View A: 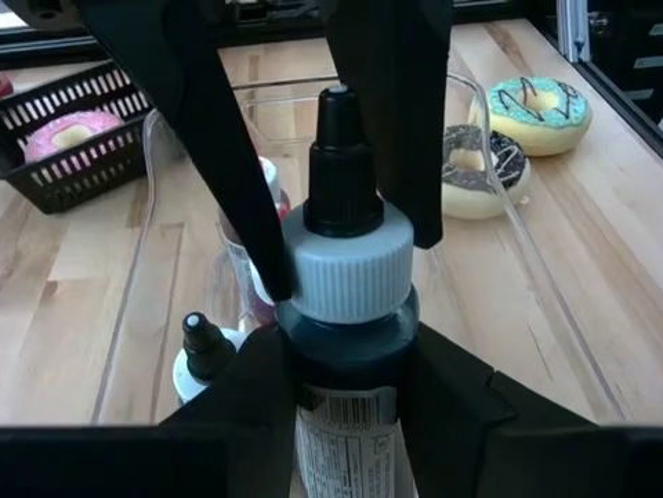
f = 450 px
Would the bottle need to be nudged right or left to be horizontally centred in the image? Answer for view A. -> right
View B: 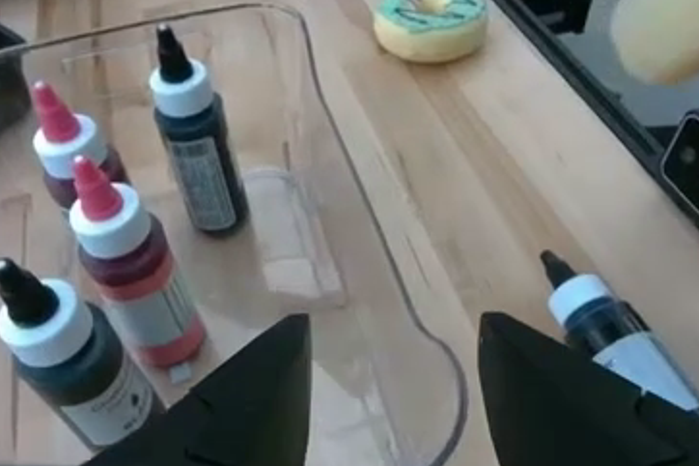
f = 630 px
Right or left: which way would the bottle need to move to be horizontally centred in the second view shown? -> right
